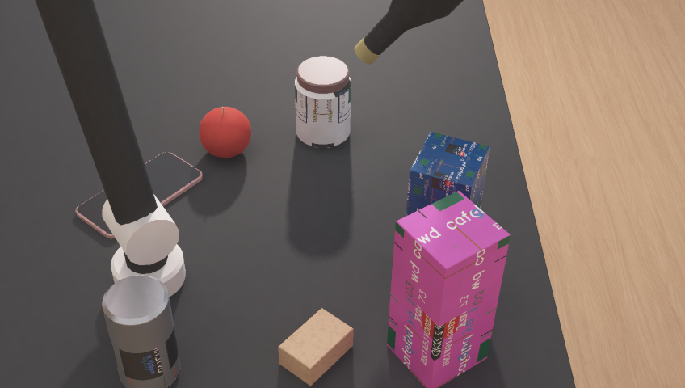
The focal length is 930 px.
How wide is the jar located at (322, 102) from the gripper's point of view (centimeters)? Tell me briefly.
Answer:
Something like 7.3 cm.
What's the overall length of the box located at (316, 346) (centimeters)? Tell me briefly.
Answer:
I'd guess 7.8 cm.
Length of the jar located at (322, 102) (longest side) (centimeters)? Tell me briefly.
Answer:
Approximately 12.4 cm.
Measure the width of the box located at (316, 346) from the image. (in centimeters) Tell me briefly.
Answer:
Maybe 5.3 cm.
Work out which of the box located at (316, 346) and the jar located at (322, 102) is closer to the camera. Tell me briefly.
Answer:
the box
